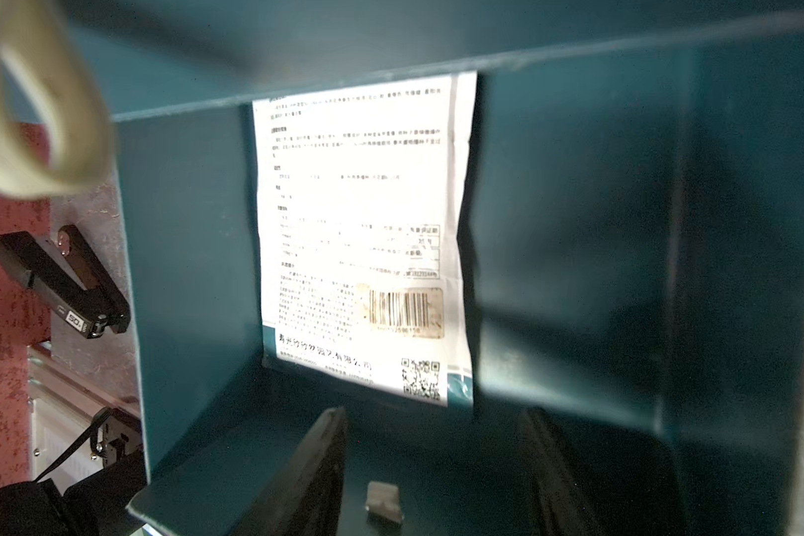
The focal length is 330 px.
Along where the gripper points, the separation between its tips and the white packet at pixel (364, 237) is 62 millimetres.
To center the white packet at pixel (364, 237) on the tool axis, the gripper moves 27 millimetres left and 27 millimetres up.
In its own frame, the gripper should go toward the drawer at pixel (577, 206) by 49 millimetres right and 48 millimetres up.
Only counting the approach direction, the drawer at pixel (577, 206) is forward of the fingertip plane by 42 millimetres.
